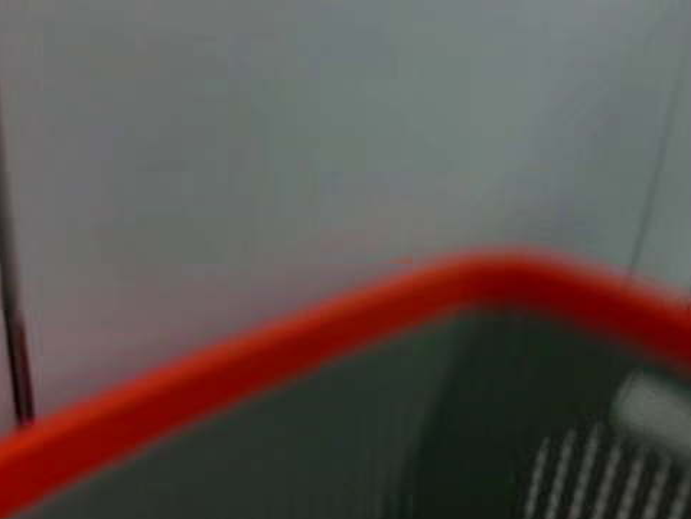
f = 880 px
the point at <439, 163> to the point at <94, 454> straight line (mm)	192
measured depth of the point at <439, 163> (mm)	382
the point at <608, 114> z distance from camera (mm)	467
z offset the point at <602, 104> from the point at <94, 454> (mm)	191
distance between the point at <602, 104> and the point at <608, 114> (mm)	10
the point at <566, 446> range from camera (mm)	398
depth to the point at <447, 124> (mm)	375
